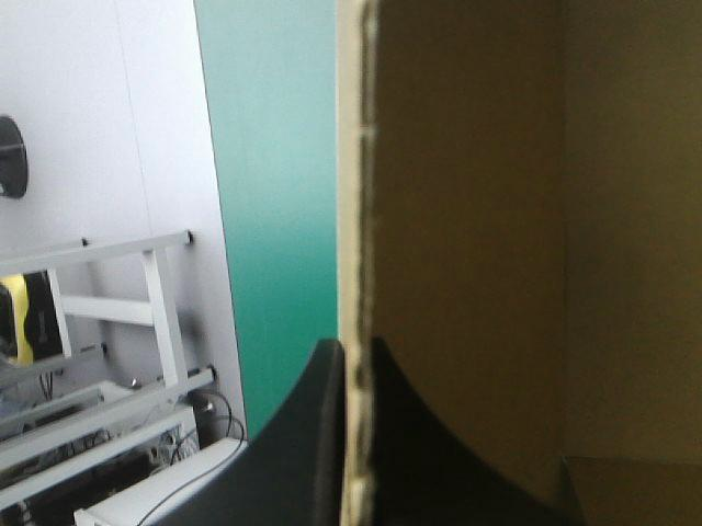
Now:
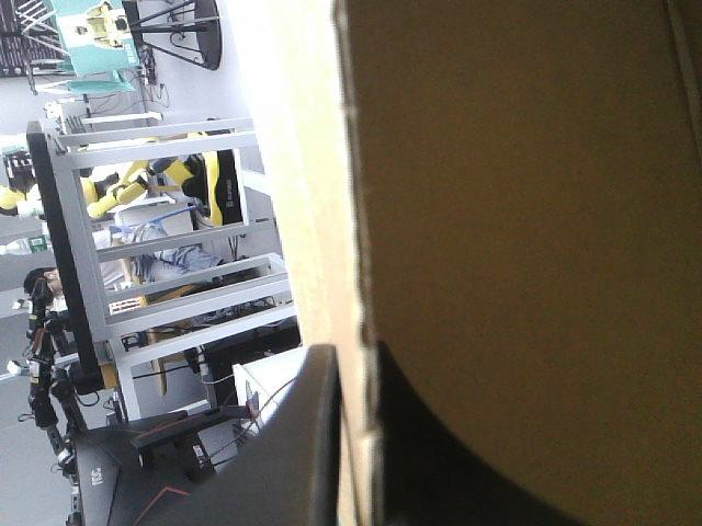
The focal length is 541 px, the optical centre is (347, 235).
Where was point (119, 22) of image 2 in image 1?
out of view
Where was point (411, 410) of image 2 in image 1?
on the gripper
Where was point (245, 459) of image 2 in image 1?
on the gripper
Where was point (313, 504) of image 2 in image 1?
on the gripper
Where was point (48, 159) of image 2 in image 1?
out of view
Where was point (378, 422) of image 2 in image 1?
on the gripper
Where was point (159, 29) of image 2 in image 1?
out of view
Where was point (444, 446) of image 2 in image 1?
on the gripper
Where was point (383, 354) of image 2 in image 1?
on the gripper
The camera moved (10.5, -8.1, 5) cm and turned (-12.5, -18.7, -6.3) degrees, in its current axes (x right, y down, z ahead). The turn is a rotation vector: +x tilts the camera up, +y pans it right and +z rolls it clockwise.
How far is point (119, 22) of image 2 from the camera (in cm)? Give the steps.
Same point in image 1: out of view, so can't triangulate
Depth ~ 276.5 cm
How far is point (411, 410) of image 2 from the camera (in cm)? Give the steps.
Same point in image 1: it moves with the camera, so can't triangulate
Depth ~ 8.6 cm
